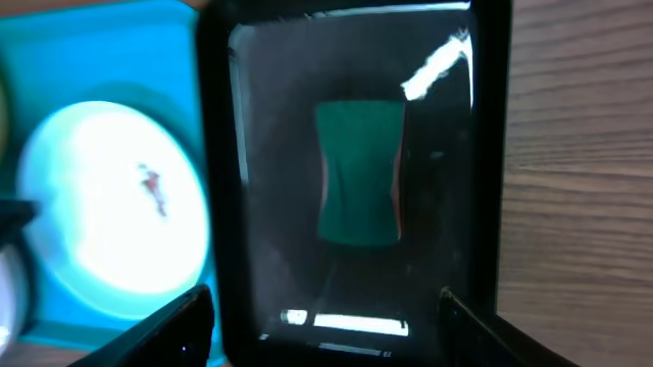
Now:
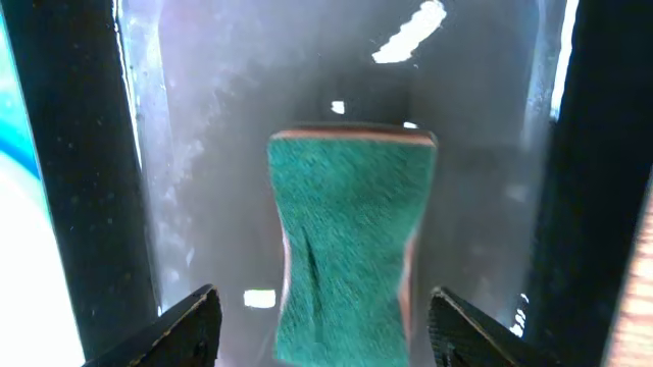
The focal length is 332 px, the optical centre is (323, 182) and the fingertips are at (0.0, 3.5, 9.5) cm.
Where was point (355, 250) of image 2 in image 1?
[364, 164]
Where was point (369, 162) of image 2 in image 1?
[370, 113]
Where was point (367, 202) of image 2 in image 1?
[371, 135]
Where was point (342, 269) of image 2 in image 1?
[357, 176]
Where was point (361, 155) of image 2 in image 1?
[365, 109]
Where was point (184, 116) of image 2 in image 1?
[265, 102]
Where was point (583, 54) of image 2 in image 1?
[483, 68]
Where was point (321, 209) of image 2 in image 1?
[345, 140]
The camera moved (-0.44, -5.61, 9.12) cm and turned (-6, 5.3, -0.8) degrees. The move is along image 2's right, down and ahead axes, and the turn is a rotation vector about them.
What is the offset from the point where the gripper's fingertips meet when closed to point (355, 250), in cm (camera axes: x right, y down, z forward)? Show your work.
Match in image 1: (364, 164)
Lens distortion: small
Corrected for the turn = (364, 164) rotated by (6, -5.3, 0.8) degrees = (334, 129)
Parallax in y = 129 - 250 = -121 px
Pixels from centre = 129 - 182 = -53 px
Depth = (focal length * move down - pixels from centre * move ahead) / parallax = (332 * (-5.61) - (-53) * 9.12) / (-121) = (-1862.52 - (-483.36)) / (-121) = -1379.16 / (-121) = 11.4 cm
Right of the camera = (x - centre x) * depth / focal length = (355 - 323) * 11.4 / 332 = 1.1 cm
Down from the camera = (y - centre y) * depth / focal length = (250 - 182) * 11.4 / 332 = 2.3 cm
Offset = (right, down, depth) - fingertips = (1.1, 2.3, 11.4) - (0.0, 3.5, 9.5) = (1.1, -1.2, 1.9) cm
Between the fingers? no
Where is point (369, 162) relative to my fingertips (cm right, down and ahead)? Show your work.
Match in image 1: (370, 113)
Lens distortion: small
Corrected for the turn = (370, 113) rotated by (6, -5.3, 0.8) degrees = (341, 77)
Parallax in y = 77 - 162 = -85 px
Pixels from centre = 77 - 182 = -105 px
Depth = (focal length * move down - pixels from centre * move ahead) / parallax = (332 * (-5.61) - (-105) * 9.12) / (-85) = (-1862.52 - (-957.6)) / (-85) = -904.92 / (-85) = 10.6 cm
Right of the camera = (x - centre x) * depth / focal length = (369 - 323) * 10.6 / 332 = 1.5 cm
Down from the camera = (y - centre y) * depth / focal length = (162 - 182) * 10.6 / 332 = -0.6 cm
Offset = (right, down, depth) - fingertips = (1.5, -0.6, 10.6) - (0.0, 3.5, 9.5) = (1.5, -4.1, 1.1) cm
Between the fingers? no
